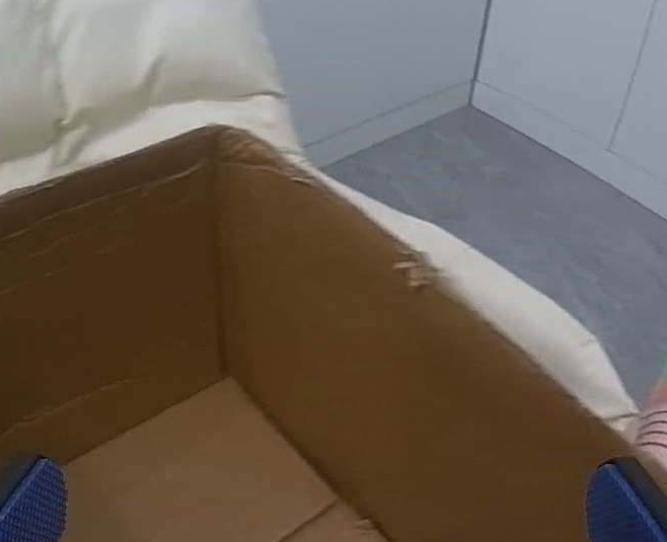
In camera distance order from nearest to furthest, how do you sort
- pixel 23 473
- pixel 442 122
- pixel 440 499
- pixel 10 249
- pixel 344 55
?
pixel 23 473
pixel 10 249
pixel 440 499
pixel 344 55
pixel 442 122

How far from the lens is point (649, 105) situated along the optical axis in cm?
126.9

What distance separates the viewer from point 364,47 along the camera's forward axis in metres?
1.272

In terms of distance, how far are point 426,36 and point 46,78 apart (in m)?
1.133

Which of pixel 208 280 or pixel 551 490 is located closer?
pixel 551 490

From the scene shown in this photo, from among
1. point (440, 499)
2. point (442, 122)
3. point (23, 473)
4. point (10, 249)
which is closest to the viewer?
point (23, 473)

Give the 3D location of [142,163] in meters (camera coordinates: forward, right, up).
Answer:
(0.303, -0.097, 0.055)

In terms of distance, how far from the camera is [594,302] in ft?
3.776

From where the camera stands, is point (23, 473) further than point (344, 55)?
No

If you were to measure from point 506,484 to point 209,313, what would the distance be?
0.231 metres

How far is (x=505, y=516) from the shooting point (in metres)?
0.268

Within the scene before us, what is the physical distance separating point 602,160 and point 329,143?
2.228 feet

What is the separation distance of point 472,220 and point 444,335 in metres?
1.090

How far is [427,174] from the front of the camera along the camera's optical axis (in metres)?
1.414

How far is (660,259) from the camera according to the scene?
1.253 m

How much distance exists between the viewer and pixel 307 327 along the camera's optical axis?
0.339 meters

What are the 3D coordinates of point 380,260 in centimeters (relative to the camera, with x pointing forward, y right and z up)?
(26.7, 2.0, 0.4)

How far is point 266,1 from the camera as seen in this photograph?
3.371 feet

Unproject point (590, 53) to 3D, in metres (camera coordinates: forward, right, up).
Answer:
(1.327, 0.610, 0.518)

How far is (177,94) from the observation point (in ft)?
1.533

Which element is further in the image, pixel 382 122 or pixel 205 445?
pixel 382 122

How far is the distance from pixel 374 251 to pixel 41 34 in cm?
32.7

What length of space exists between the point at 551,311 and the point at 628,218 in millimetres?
1130
